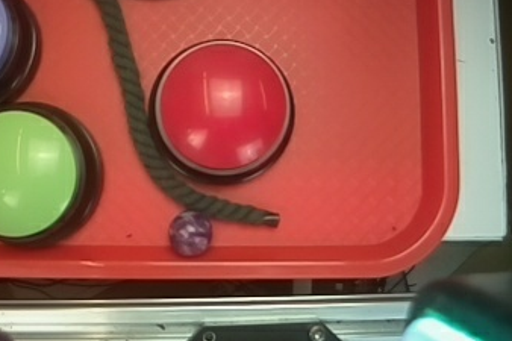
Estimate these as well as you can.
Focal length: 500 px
How broad is the red button at (221,106)? Use metres.
=> 0.080
Range to the tray at (368,85)? Use metres.
=> 0.310
Can you tell how far the red button at (221,106) is from the camera? Use metres.
=> 0.277
